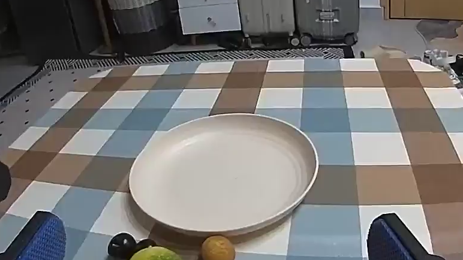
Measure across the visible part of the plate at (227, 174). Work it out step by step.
Physical size ≈ 19.4 cm
Opposite edges: (130, 174), (315, 174)
Size in pixels = 315 - 130 = 185 px
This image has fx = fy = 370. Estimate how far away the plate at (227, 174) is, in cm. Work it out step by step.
Depth = focal length * physical size / size in pixels = 370 * 19.4 / 185 = 38.8 cm
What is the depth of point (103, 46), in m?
2.386
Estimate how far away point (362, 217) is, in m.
0.316
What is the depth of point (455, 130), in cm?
40.5
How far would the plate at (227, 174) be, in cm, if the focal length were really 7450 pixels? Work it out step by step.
Depth = focal length * physical size / size in pixels = 7450 * 19.4 / 185 = 781.2 cm
